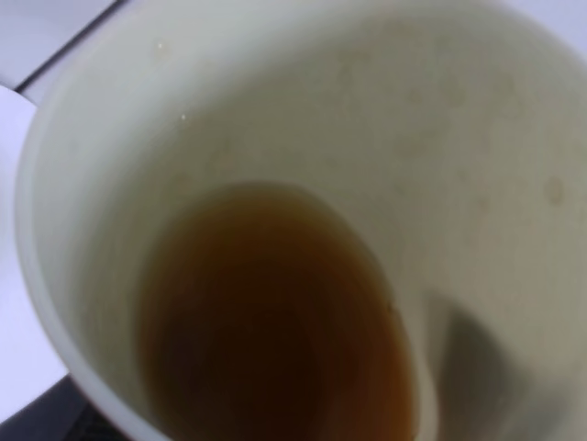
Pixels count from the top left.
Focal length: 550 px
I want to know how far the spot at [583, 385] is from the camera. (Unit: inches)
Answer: I'd say 4 inches.
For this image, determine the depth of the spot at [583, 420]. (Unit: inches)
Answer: Around 4 inches.
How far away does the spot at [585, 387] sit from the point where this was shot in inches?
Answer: Somewhere near 4 inches.
